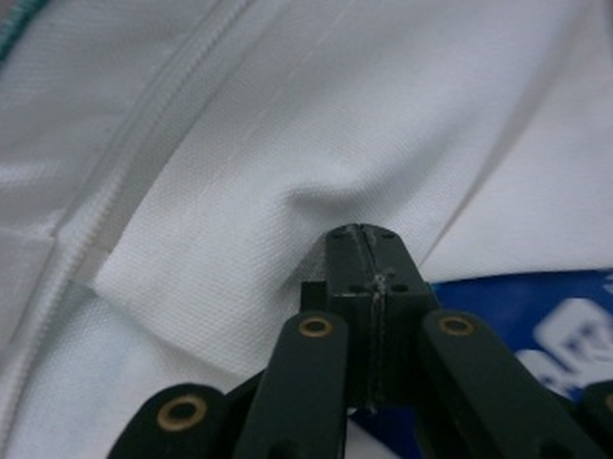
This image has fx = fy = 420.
- I need to know: is the surface at (422, 429) over 20 cm from the camera? Answer in JSON.
- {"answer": false}
- I need to know: is the blue packet at (590, 316) over 7 cm from the camera? Answer in JSON.
- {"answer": true}
- I need to know: is the surface at (393, 255) over 5 cm from the camera? Answer in JSON.
- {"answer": true}
- I need to know: is the surface at (523, 350) over 20 cm from the camera? Answer in JSON.
- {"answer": false}
- I need to know: is the surface at (368, 111) over 30 cm from the camera? Answer in JSON.
- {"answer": false}
- I need to know: is the surface at (25, 331) over 8 cm from the camera? Answer in JSON.
- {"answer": true}
- Give the depth of the surface at (269, 371) relative to the camera. (in centimeters) Answer in JSON.
- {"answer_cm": 6.2}
